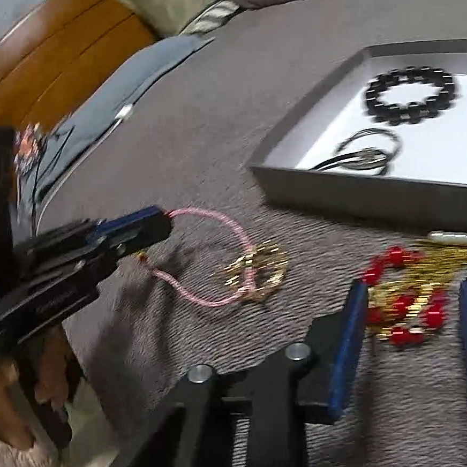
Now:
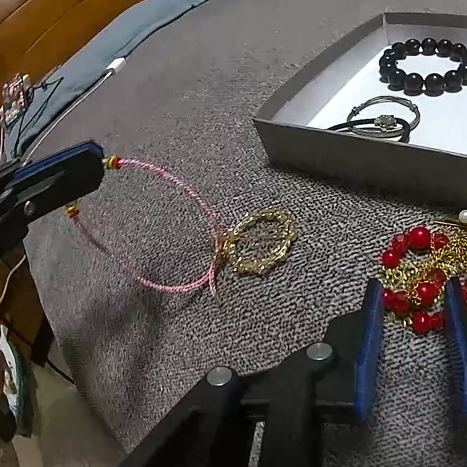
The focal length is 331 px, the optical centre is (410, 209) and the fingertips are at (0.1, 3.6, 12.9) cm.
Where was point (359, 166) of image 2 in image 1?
[343, 199]
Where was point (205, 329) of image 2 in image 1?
[216, 352]
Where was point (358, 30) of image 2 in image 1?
[342, 66]
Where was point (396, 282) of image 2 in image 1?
[374, 299]
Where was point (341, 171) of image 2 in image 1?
[328, 204]
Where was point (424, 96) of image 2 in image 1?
[405, 124]
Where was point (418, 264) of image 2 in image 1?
[395, 283]
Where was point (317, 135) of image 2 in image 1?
[303, 175]
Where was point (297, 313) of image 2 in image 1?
[292, 333]
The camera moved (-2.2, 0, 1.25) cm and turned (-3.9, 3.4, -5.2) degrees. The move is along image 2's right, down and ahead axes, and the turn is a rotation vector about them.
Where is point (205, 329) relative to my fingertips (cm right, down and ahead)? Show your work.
Same point in image 1: (216, 352)
Lens distortion: too large to triangulate
Depth by eye ≈ 13.7 cm
Right of the camera ≈ -10.4 cm
Down from the camera ≈ 6.2 cm
From the fingertips = (right, down, depth) - fingertips = (-10.4, 6.2, 13.7) - (0.1, 3.6, 12.9) = (-10.5, 2.6, 0.8) cm
Between the fingers? no
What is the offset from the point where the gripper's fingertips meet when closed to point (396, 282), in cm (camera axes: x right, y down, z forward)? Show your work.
Same point in image 1: (374, 299)
Lens distortion: small
Corrected for the turn = (374, 299) rotated by (3.9, -3.4, 5.2) degrees = (348, 271)
Parallax in x = 348 - 396 = -48 px
Pixels from centre = 348 - 410 = -62 px
Depth = (focal length * move right - pixels from centre * move ahead) / parallax = (331 * (-2.2) - (-62) * 1.25) / (-48) = (-728.2 - (-77.5)) / (-48) = -650.7 / (-48) = 13.6 cm
Right of the camera = (x - centre x) * depth / focal length = (396 - 410) * 13.6 / 331 = -0.6 cm
Down from the camera = (y - centre y) * depth / focal length = (282 - 209) * 13.6 / 331 = 3.0 cm
From the fingertips = (right, down, depth) - fingertips = (-0.6, 3.0, 13.6) - (0.1, 3.6, 12.9) = (-0.7, -0.6, 0.7) cm
Between the fingers? maybe
